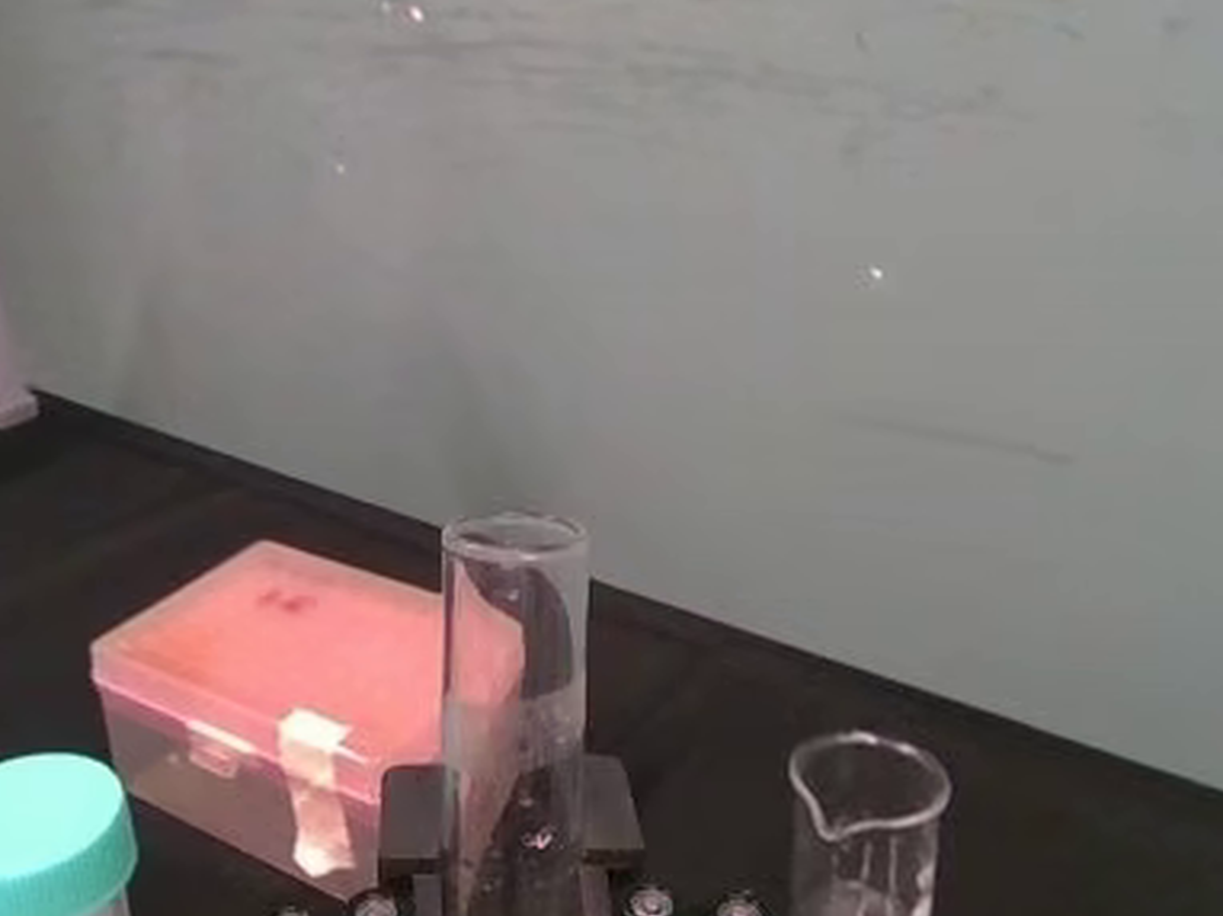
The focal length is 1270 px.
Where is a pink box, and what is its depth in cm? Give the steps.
Location: (264, 696)
Edges: (202, 828), (333, 565)
Span in the image = sqrt((333 - 202)^2 + (828 - 565)^2) = 294 px
True span ≈ 9.3 cm
Depth = focal length * true span / span in the image = 1270 * 9.3 / 294 = 40.2 cm
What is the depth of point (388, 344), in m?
0.963
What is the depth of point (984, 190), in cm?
64.4
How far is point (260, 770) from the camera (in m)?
0.361
